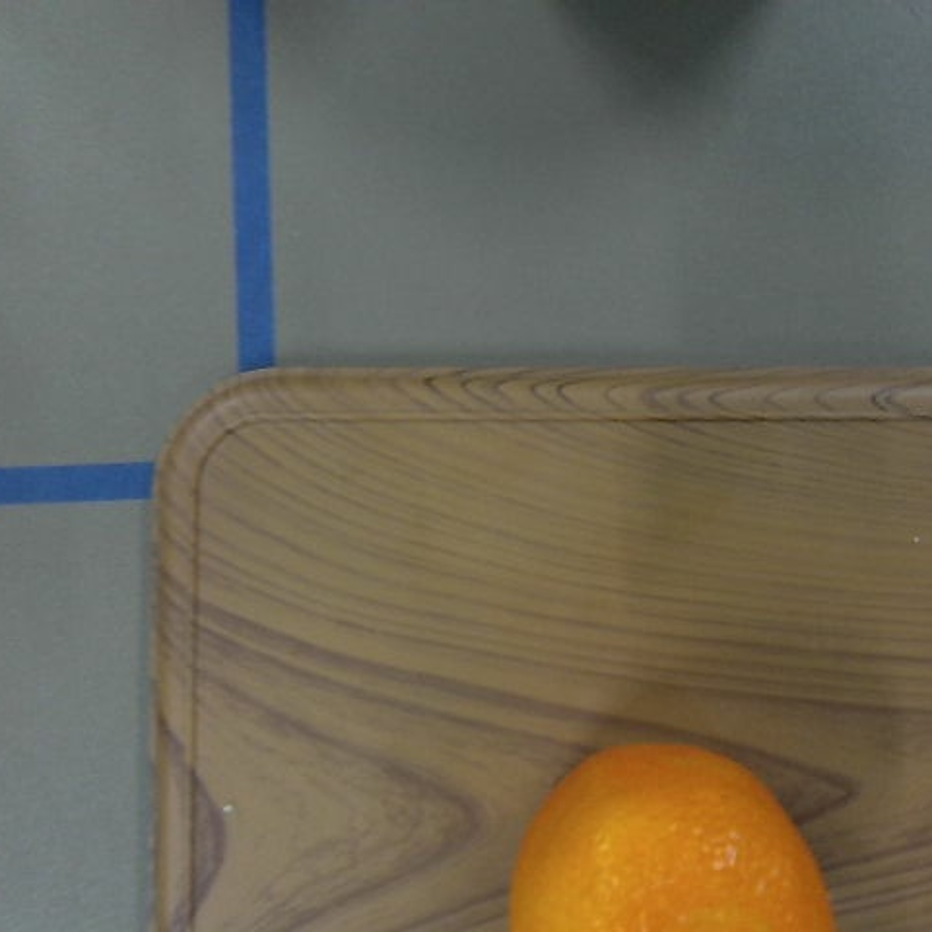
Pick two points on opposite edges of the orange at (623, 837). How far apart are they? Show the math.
True span ≈ 6.1 cm
Edge pixels: (525, 837), (802, 837)
Span in the image = 802 - 525 = 277 px
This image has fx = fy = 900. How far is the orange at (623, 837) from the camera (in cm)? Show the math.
Depth = focal length · true span / span in the image = 900 · 6.1 / 277 = 19.8 cm
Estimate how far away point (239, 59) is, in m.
0.247
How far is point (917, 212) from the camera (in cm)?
24.6
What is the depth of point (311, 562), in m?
0.233
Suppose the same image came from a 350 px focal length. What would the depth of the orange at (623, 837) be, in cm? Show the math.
Depth = focal length · true span / span in the image = 350 · 6.1 / 277 = 7.7 cm
